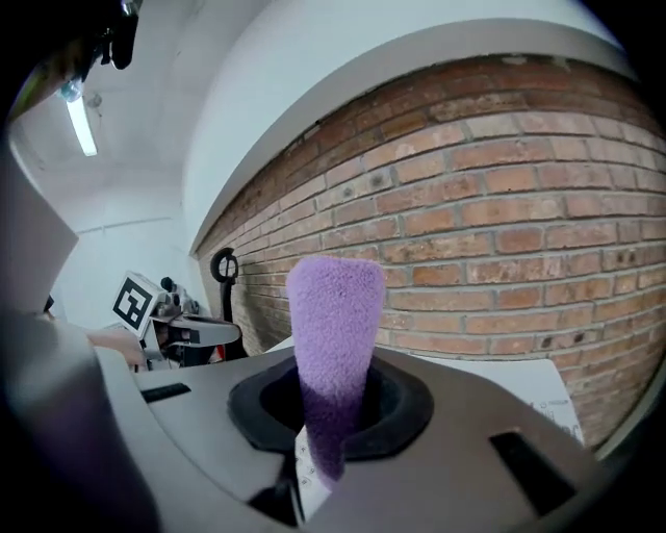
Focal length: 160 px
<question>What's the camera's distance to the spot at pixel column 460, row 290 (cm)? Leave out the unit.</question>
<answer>28.4</answer>
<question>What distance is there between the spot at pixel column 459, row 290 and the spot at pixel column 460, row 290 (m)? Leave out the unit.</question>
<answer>0.002</answer>
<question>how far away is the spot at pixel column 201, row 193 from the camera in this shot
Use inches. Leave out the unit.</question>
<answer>33.7</answer>
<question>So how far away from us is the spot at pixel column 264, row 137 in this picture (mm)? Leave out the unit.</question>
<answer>374</answer>
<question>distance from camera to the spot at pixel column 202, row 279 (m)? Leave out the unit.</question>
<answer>2.182</answer>
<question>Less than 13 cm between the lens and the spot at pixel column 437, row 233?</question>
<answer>no</answer>
